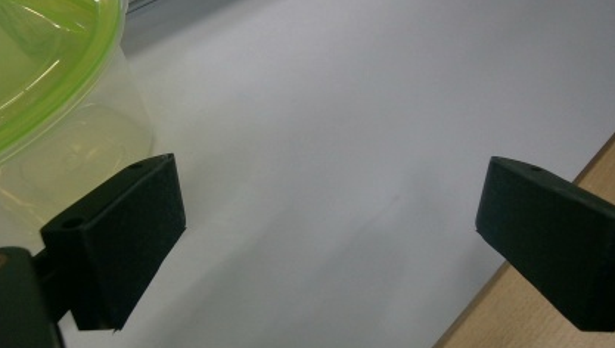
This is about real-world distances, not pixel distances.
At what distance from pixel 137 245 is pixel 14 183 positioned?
12.0 centimetres

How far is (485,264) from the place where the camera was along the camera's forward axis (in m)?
0.12

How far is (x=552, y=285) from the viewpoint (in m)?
0.07

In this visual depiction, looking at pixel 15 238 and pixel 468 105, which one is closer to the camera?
pixel 15 238

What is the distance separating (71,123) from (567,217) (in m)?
0.20

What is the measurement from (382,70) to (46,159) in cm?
17.4

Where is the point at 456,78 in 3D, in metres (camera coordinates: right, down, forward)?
(0.079, -0.050, 0.169)

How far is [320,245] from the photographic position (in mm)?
125

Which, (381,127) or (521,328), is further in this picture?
(381,127)

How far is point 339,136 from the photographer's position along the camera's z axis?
0.500 ft

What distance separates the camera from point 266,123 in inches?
6.20

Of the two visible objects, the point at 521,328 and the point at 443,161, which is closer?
the point at 521,328

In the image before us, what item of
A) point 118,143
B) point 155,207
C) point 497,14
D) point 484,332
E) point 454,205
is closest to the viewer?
point 155,207

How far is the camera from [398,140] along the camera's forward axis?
0.493 ft

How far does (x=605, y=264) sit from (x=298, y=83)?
143mm

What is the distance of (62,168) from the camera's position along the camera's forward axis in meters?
0.15

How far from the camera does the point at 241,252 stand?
0.12 m

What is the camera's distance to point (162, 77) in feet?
0.58

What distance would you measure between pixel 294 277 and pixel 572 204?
87 millimetres

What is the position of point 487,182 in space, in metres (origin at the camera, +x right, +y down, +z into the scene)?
(0.049, 0.002, 0.086)

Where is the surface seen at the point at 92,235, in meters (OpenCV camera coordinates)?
(-0.040, 0.011, 0.059)

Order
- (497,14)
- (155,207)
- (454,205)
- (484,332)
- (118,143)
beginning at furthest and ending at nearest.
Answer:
1. (497,14)
2. (118,143)
3. (454,205)
4. (484,332)
5. (155,207)

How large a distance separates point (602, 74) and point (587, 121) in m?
0.04
